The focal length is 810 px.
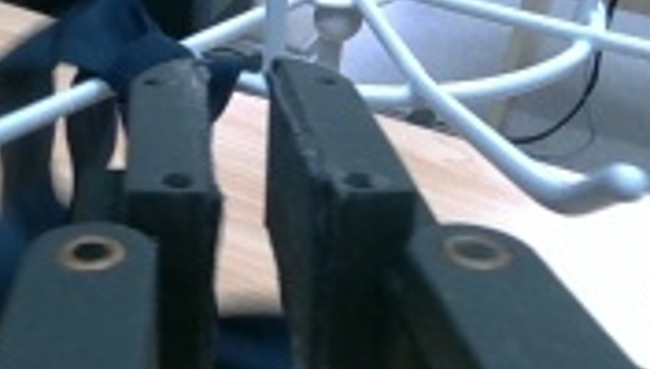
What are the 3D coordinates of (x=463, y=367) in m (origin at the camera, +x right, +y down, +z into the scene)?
(0.010, 0.013, 0.065)

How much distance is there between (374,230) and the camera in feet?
0.263

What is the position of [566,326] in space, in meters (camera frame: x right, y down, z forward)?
(0.018, 0.011, 0.068)

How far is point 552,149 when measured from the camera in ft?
5.592

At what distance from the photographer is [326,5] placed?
168 mm

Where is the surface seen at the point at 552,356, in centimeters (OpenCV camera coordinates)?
(1.6, 1.2, 6.4)

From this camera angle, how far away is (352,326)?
0.276ft

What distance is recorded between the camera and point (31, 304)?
62 millimetres

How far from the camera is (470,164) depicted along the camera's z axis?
47.8 cm

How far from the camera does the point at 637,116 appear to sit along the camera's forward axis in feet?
6.028

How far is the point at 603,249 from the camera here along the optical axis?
17.19 inches

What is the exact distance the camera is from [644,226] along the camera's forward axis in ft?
1.498
